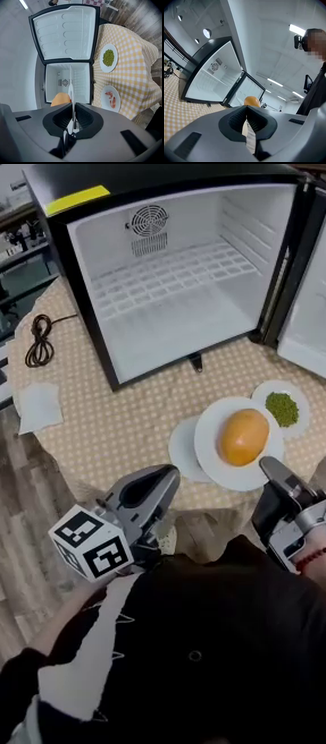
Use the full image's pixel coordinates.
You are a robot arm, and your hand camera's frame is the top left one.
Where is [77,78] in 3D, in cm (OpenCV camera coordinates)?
(-4.4, -2.8, 63.9)

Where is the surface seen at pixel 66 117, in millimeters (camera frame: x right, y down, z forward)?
(-25, 70, 76)

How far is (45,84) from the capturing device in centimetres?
38.8

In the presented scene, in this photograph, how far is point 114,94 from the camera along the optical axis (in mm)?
199

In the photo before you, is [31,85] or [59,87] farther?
[31,85]

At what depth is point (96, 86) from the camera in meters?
0.408

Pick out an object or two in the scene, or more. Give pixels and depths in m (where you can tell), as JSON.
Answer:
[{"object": "plate", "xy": [71, 90]}, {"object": "orange food", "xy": [61, 99], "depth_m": 0.128}]

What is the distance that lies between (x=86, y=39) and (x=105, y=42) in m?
0.125

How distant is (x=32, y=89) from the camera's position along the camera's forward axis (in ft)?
3.361

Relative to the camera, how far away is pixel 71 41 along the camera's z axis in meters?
0.265

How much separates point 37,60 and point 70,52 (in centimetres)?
161.1

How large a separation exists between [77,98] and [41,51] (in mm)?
549

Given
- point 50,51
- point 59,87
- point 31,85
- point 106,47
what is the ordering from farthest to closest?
point 31,85, point 59,87, point 50,51, point 106,47

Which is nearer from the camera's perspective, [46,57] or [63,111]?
[63,111]

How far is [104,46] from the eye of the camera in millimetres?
240

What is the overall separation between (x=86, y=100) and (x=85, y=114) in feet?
1.337

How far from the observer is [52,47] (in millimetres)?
273

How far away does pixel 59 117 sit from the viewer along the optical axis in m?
0.058
